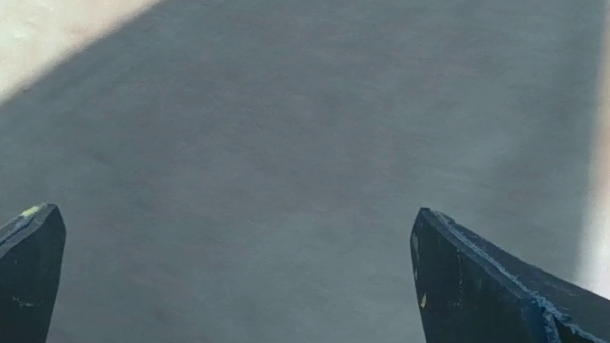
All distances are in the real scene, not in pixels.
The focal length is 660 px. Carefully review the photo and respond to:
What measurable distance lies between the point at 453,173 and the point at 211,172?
4.57 inches

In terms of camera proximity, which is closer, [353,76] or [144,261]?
[144,261]

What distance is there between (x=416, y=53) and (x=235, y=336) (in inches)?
6.41

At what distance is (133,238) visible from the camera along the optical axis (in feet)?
1.016

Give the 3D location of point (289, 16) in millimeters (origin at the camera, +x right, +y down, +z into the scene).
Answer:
(-9, -78, 331)

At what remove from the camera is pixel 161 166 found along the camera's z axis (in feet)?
1.034

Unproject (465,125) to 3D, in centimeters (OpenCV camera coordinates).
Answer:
(7.7, -2.3, 33.1)

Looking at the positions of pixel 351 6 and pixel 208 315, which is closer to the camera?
pixel 208 315

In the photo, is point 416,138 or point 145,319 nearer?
point 145,319

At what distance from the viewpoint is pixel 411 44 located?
33.4 centimetres

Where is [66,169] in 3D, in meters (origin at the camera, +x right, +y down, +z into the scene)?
(-0.116, -0.001, 0.312)

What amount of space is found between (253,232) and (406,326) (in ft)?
0.272

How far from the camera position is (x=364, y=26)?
0.333m

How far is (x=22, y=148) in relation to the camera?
1.021ft

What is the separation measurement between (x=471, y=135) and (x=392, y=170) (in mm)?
43

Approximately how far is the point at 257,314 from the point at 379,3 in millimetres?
164

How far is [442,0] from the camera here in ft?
1.112

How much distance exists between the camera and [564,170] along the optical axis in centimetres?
33.1

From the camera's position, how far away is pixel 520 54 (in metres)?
0.338

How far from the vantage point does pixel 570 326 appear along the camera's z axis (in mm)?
88

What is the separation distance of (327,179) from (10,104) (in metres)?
0.160
